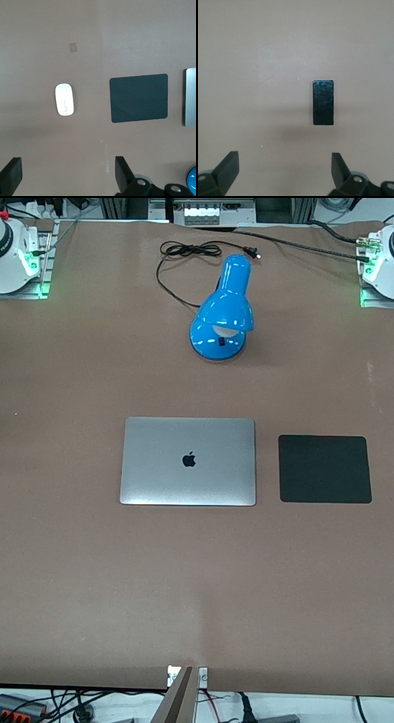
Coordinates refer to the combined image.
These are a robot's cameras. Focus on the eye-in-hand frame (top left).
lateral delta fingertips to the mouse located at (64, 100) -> left 4.1cm
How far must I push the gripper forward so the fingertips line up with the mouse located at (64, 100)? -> around 38.7cm
